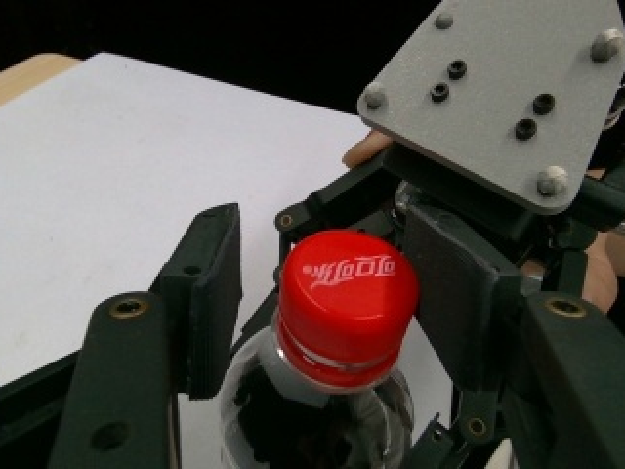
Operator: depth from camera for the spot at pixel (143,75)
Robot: Approximately 20.3 inches.
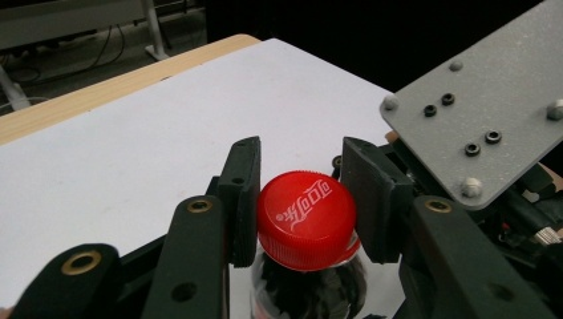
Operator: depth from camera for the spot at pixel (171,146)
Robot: Approximately 14.7 inches.
